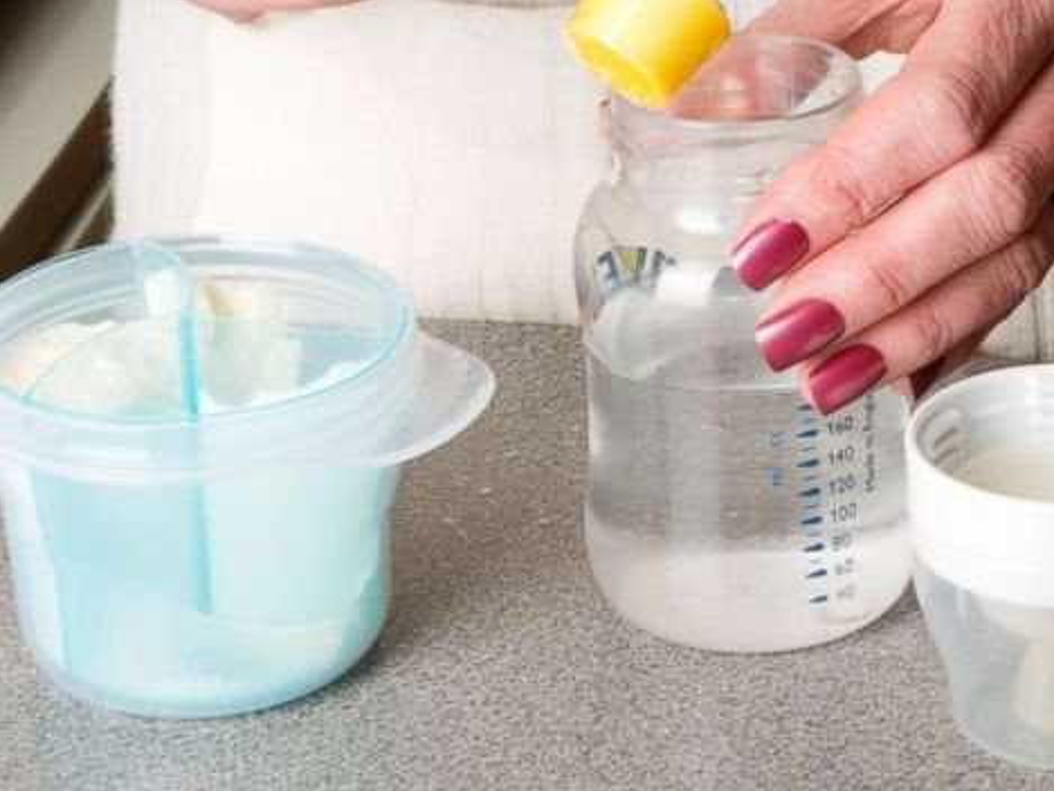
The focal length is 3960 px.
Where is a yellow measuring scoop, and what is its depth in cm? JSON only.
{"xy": [616, 1], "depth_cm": 83.0}
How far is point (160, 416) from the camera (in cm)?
82.0
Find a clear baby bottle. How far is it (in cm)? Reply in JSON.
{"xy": [706, 389], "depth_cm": 87.4}
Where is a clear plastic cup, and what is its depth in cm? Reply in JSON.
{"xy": [201, 464], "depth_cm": 81.6}
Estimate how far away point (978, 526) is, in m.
0.790
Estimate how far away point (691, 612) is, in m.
0.858
